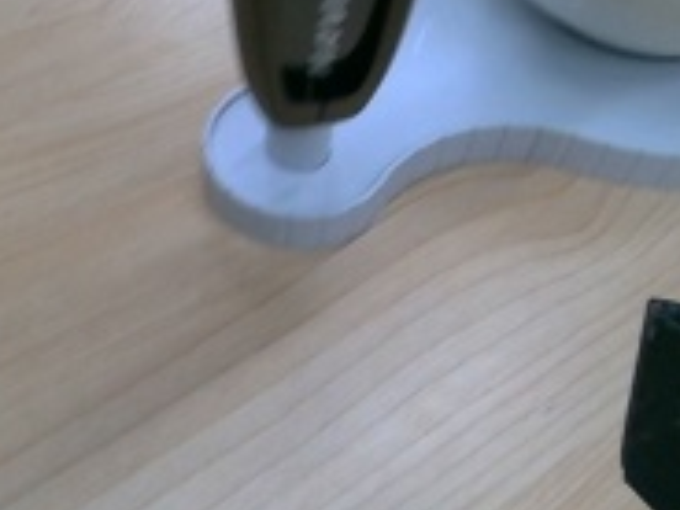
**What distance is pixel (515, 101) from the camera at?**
roughly 264 mm

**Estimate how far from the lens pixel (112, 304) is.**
roughly 221 mm

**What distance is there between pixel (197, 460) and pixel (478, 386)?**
roughly 78 mm

